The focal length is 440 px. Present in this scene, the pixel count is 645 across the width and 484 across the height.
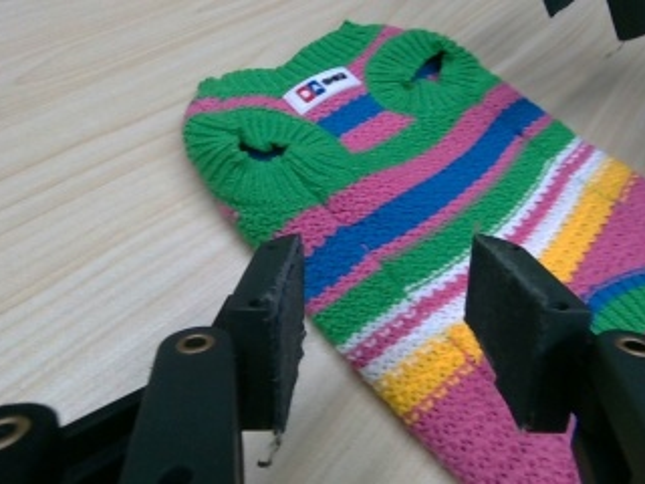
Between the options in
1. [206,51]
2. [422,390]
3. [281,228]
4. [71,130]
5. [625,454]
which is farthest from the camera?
[206,51]

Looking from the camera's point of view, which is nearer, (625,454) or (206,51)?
(625,454)

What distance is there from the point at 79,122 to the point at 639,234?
0.817ft

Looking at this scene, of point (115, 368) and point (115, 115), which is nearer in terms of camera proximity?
point (115, 368)

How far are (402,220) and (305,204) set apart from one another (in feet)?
0.13

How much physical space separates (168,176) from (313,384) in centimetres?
10.4

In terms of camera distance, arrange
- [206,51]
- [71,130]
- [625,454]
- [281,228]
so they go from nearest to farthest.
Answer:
[625,454] → [281,228] → [71,130] → [206,51]

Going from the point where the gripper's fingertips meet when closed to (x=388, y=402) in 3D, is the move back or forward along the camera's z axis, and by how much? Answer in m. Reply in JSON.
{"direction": "forward", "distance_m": 0.026}

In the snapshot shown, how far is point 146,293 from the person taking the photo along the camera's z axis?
0.513ft

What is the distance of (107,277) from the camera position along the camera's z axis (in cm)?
15.8

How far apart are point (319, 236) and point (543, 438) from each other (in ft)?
0.33

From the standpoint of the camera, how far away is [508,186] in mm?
187

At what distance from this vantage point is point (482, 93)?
216mm

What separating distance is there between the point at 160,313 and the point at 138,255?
26mm

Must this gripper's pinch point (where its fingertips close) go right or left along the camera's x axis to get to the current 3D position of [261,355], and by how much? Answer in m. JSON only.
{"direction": "left", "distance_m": 0.027}

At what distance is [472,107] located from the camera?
0.21 metres

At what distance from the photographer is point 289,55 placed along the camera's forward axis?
0.775 ft

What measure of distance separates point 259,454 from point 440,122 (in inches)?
6.33

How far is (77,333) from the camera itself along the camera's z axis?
5.79 inches

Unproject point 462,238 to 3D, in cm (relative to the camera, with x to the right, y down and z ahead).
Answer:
(5.6, -0.1, 17.2)

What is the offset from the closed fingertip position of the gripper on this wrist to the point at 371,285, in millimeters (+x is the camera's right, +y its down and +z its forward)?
(1, 8, 44)

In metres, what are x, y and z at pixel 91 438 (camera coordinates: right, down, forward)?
(-0.033, 0.028, 0.064)

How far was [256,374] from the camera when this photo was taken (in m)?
0.07

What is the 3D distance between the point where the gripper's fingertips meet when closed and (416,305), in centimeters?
4.6

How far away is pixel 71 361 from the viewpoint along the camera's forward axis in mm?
142

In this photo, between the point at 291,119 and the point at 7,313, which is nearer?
the point at 7,313

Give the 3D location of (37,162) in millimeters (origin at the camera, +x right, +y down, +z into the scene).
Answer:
(-115, -32, 183)
